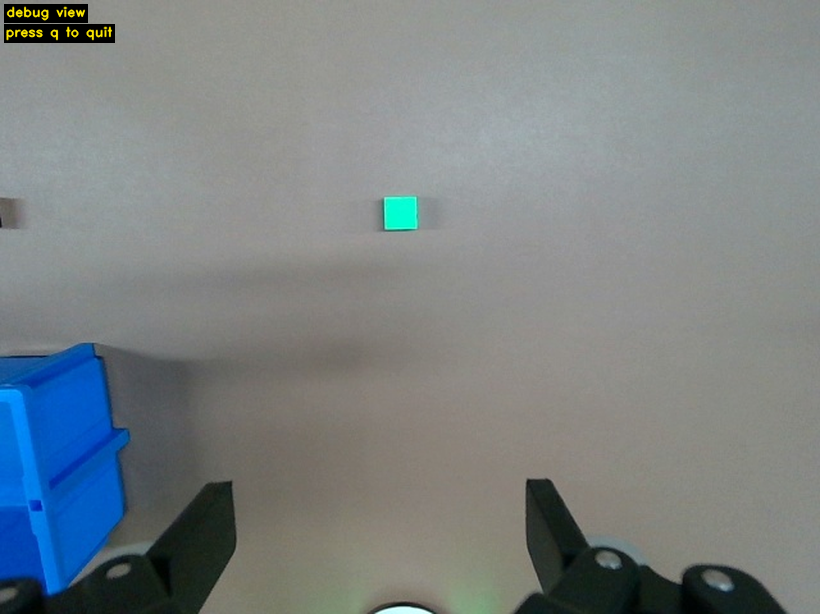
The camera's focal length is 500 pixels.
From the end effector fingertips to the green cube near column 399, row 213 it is 418 millimetres.
